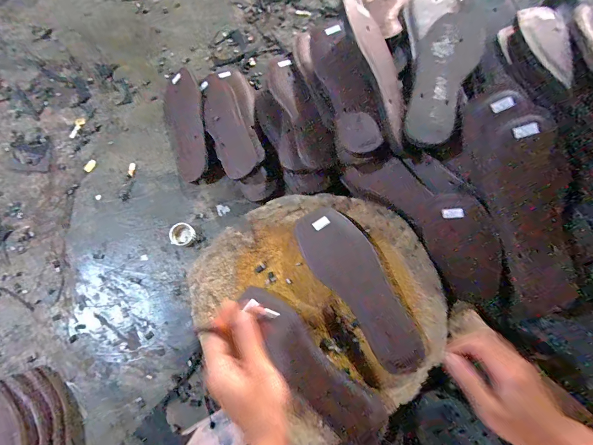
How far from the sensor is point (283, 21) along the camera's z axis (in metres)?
0.738

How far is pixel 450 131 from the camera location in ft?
1.402

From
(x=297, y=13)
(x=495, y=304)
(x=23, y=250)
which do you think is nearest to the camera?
(x=495, y=304)

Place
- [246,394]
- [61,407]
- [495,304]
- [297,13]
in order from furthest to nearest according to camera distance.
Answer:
[297,13] > [61,407] > [495,304] > [246,394]

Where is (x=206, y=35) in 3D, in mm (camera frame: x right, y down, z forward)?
(-208, -432, 706)

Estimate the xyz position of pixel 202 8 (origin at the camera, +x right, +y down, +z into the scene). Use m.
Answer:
(-0.227, -0.513, 0.737)

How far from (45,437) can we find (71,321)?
167 mm

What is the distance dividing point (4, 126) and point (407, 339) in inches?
36.32

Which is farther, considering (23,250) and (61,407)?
(23,250)

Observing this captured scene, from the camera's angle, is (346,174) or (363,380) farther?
(346,174)

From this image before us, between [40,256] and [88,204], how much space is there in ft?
0.407

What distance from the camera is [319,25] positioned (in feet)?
2.399

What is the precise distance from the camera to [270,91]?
22.47 inches

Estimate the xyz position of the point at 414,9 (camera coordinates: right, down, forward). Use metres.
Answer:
(0.201, -0.363, 0.523)

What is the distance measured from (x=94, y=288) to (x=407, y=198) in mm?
556

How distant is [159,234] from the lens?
57.4cm

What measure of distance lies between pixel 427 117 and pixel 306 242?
0.254m

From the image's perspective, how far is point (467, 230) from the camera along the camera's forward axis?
426mm

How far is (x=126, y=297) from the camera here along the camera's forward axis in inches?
21.32

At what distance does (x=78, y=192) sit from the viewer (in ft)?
1.996

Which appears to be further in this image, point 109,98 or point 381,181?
point 109,98

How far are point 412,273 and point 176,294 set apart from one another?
399 millimetres

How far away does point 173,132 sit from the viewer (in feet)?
2.035
